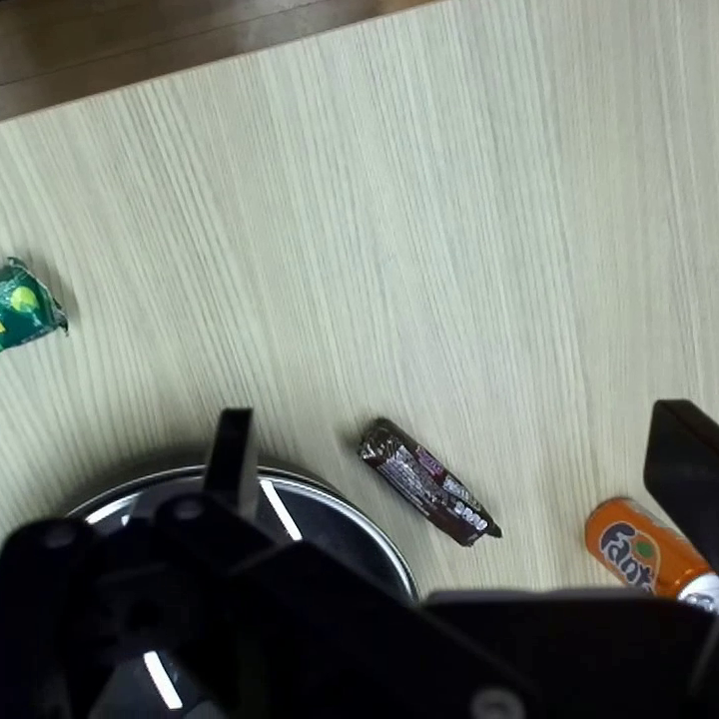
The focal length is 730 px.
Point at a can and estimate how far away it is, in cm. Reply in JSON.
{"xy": [632, 546], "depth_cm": 54.5}
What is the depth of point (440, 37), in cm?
44.2
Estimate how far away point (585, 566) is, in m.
0.608
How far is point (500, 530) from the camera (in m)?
0.572
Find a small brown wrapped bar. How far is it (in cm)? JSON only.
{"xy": [431, 480], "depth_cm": 51.3}
